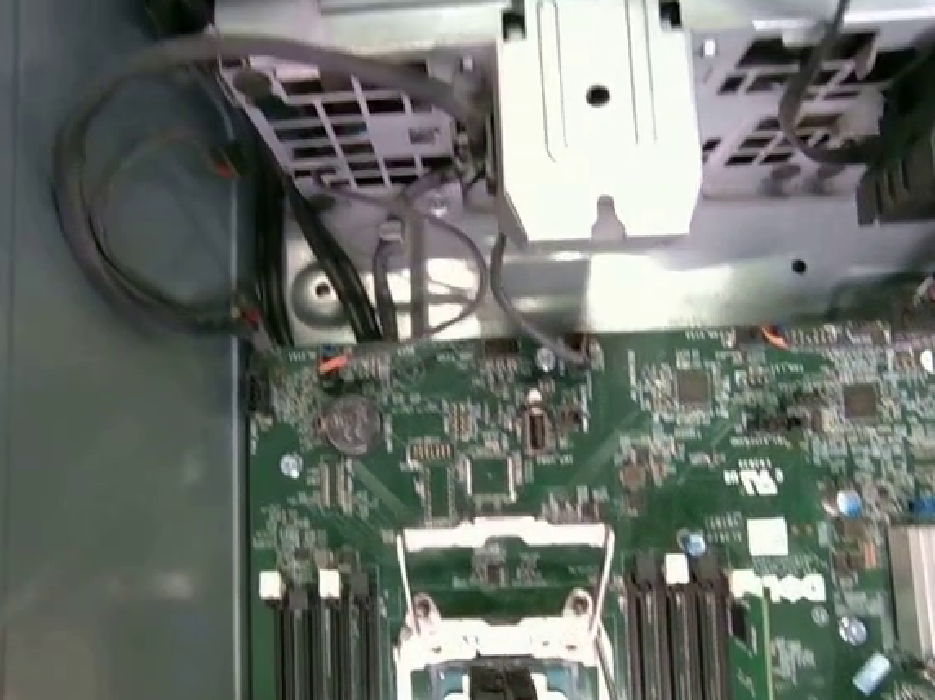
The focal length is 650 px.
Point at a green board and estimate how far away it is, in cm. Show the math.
Location: (728, 439)
Edge pixels: (252, 553), (886, 553)
Size in pixels = 886 - 252 = 634 px
Actual size ≈ 22.4 cm
Depth = focal length · actual size / size in pixels = 650 · 22.4 / 634 = 23.0 cm
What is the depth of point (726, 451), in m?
0.23
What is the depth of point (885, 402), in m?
0.23
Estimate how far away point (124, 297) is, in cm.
15.2
